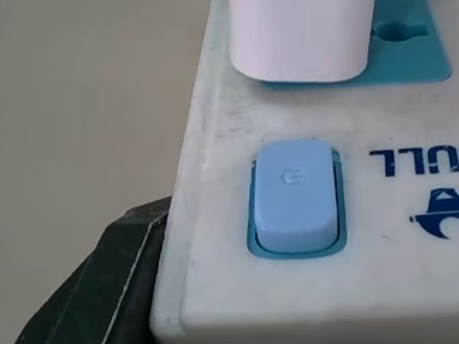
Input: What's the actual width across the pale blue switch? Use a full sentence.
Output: The pale blue switch is roughly 0.011m across.
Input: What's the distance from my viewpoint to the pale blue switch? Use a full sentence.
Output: The distance from the camera to the pale blue switch is 0.070m.
